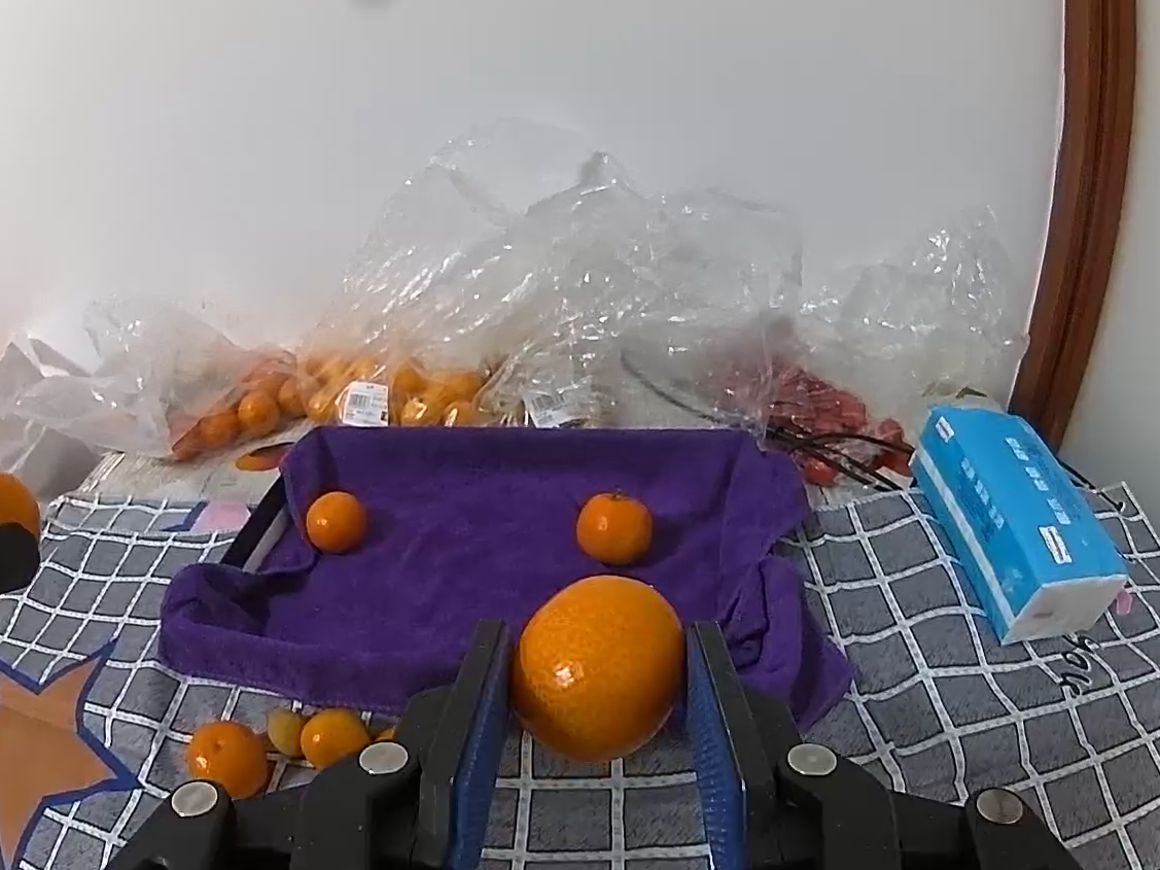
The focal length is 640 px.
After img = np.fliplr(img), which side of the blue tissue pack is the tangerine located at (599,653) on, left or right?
Right
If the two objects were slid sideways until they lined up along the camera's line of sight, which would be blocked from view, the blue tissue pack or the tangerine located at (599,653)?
The blue tissue pack
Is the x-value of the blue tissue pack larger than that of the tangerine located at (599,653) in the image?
Yes
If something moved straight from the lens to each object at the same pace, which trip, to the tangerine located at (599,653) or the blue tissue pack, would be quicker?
The tangerine
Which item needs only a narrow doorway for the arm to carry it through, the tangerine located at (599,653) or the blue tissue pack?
The tangerine
